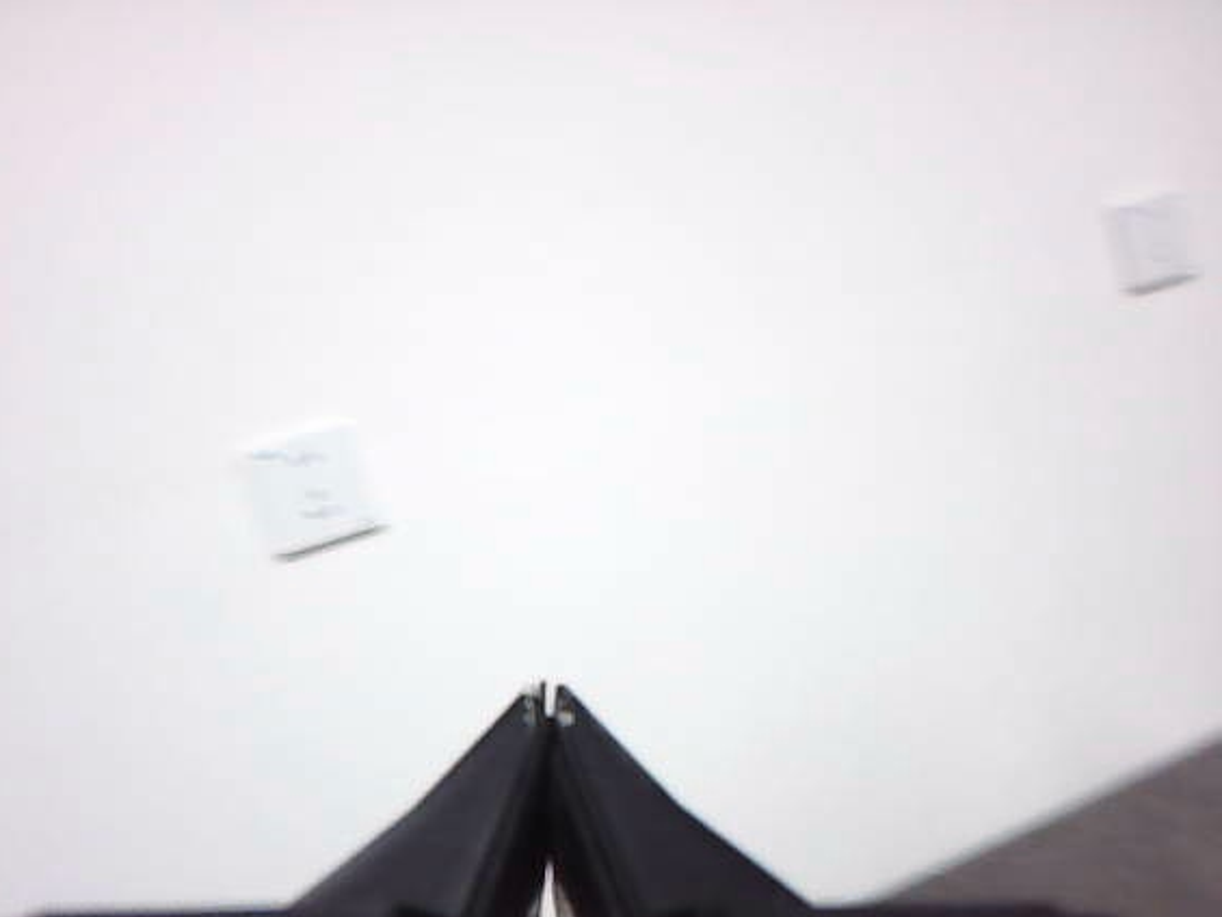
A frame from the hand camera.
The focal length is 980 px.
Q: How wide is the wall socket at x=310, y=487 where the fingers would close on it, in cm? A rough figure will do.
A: approximately 9 cm
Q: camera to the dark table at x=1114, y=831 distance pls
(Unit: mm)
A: approximately 900 mm
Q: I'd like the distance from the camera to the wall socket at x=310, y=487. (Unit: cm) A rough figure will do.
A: approximately 78 cm
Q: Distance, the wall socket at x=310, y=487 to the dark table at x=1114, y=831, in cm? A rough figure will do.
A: approximately 78 cm
